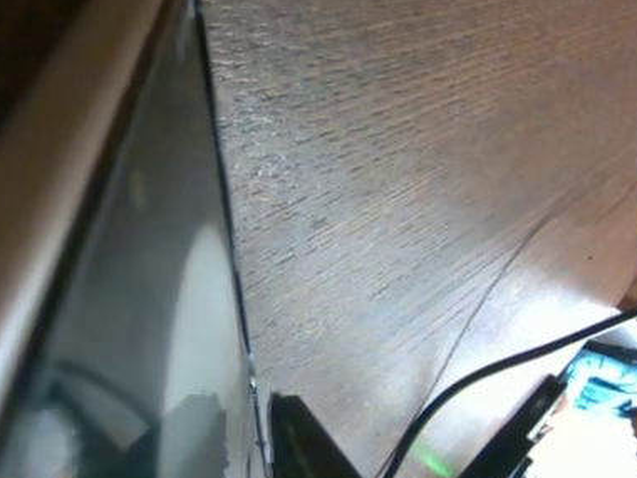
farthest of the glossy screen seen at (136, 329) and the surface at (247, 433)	the surface at (247, 433)
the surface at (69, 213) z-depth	6 cm
